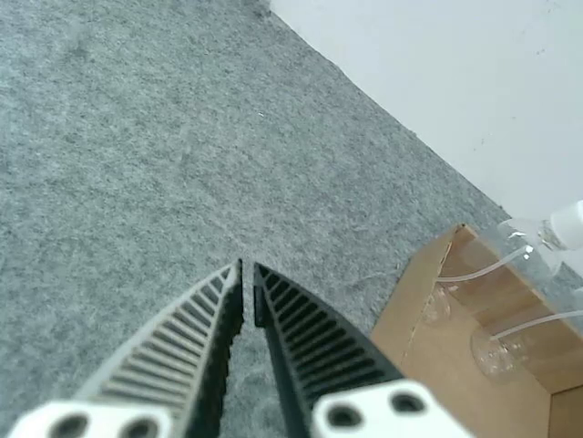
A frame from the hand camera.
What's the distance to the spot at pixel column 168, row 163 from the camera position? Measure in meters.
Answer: Roughly 0.260 m
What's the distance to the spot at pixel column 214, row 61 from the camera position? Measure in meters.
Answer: Roughly 0.338 m
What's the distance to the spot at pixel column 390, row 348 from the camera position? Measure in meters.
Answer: Roughly 0.229 m
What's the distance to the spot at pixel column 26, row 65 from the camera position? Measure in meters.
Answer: Roughly 0.247 m
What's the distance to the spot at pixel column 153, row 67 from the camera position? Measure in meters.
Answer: Roughly 0.299 m
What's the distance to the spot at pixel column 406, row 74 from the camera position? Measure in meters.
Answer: Roughly 0.409 m
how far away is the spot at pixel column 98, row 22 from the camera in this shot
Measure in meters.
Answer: Roughly 0.296 m
